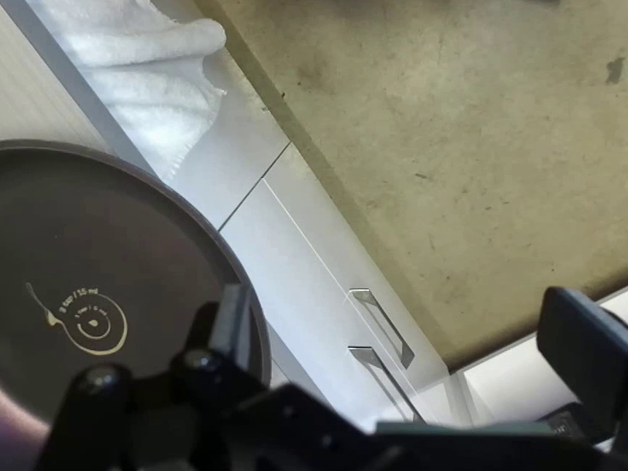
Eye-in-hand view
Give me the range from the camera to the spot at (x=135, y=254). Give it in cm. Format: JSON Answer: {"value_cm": 41.4}
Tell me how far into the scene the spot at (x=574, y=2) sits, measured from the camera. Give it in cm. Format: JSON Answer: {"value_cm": 119.2}
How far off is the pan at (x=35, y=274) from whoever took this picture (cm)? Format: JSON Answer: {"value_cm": 42.9}
